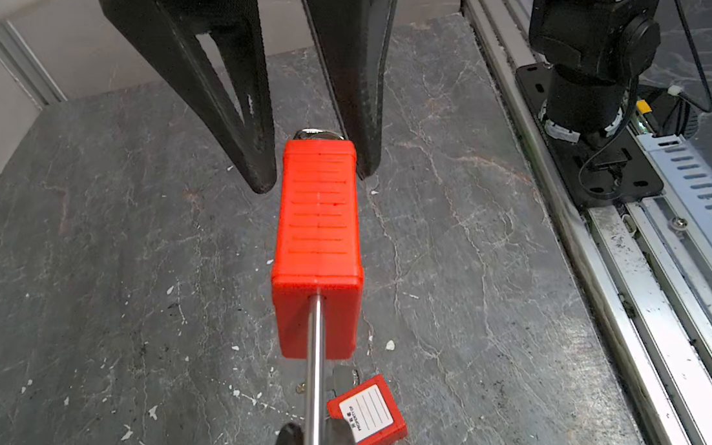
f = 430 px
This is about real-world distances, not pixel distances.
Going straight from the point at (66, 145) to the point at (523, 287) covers 64 cm.
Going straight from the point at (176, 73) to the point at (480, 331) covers 30 cm.
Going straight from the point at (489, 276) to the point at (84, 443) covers 36 cm.
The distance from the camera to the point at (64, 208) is 53 cm.
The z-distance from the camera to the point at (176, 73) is 13 cm.
